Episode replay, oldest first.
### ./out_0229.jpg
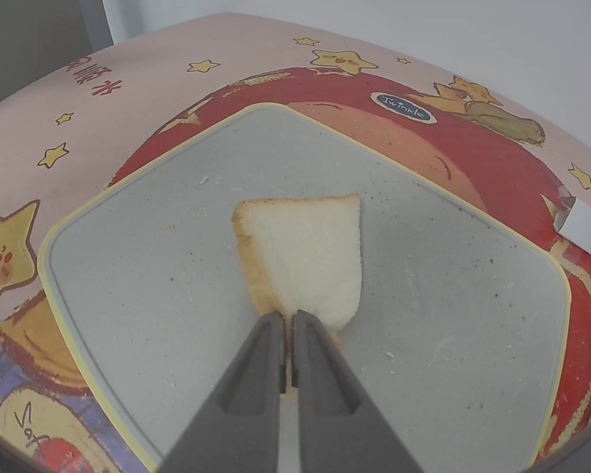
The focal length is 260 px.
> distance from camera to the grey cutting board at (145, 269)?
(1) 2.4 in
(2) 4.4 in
(2) 4.4 in
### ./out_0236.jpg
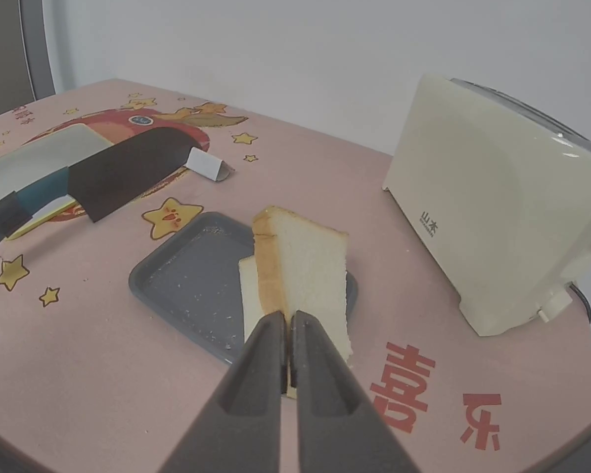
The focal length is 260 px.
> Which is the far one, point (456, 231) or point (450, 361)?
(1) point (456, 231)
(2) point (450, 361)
(1) point (456, 231)
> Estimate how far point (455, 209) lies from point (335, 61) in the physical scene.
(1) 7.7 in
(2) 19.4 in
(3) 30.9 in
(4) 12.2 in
(4) 12.2 in
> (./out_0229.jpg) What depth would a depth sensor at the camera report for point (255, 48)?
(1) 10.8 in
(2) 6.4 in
(1) 10.8 in
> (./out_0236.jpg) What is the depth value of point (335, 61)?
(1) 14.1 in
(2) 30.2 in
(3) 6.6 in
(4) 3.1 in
(1) 14.1 in
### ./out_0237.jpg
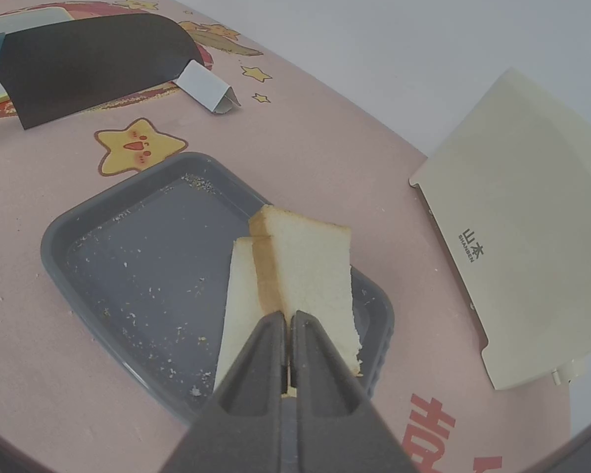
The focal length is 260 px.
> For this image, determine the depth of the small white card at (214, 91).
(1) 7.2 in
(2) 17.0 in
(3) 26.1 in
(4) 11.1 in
(1) 7.2 in
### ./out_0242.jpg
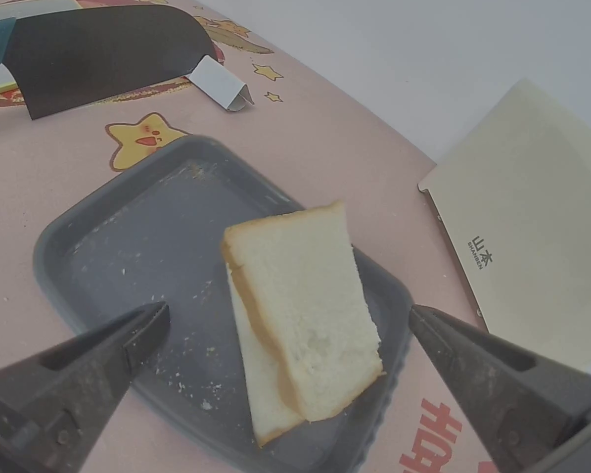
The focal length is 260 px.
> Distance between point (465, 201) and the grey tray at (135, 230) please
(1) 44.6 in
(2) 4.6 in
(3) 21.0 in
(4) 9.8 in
(4) 9.8 in
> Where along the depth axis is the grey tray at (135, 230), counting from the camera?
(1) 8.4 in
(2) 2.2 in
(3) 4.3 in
(3) 4.3 in
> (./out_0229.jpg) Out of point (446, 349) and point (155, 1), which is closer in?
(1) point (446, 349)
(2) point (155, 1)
(1) point (446, 349)
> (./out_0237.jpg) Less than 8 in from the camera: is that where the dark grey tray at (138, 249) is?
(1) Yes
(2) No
(1) Yes
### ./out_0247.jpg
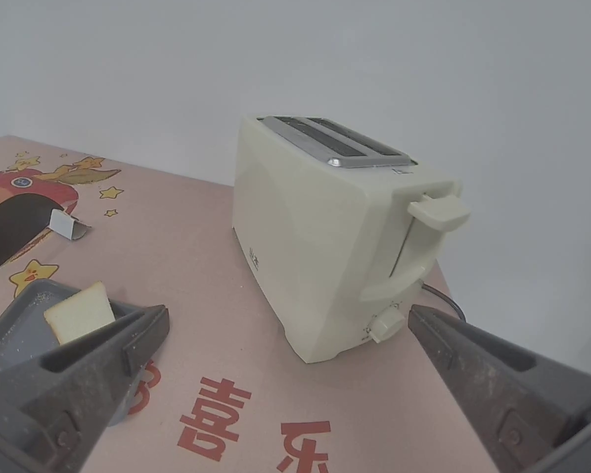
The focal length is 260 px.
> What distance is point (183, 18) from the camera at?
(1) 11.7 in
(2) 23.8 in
(1) 11.7 in
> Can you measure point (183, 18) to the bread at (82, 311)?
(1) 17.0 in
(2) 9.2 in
(1) 17.0 in
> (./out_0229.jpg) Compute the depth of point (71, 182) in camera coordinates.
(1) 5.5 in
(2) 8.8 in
(1) 5.5 in
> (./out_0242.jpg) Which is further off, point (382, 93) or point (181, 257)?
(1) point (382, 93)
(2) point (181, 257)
(1) point (382, 93)
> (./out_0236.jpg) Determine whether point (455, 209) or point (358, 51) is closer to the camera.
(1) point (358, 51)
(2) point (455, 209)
(2) point (455, 209)
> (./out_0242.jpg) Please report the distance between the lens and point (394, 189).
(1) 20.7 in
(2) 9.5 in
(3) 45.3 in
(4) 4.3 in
(2) 9.5 in
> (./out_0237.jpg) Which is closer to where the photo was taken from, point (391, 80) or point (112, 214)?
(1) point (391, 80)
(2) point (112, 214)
(2) point (112, 214)
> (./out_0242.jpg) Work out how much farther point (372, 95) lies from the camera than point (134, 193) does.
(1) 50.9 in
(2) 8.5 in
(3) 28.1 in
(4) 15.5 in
(2) 8.5 in
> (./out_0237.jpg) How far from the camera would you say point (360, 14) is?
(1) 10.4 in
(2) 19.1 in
(1) 10.4 in
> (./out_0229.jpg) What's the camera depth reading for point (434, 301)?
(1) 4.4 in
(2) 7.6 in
(1) 4.4 in
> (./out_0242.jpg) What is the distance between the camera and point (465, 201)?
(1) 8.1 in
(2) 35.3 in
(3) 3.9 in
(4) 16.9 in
(1) 8.1 in
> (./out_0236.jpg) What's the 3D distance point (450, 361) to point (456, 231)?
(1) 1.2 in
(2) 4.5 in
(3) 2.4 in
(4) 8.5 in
(2) 4.5 in
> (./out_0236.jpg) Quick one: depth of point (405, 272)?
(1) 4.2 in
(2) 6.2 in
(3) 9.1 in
(3) 9.1 in
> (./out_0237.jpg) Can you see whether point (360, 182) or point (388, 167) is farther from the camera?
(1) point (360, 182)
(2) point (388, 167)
(2) point (388, 167)
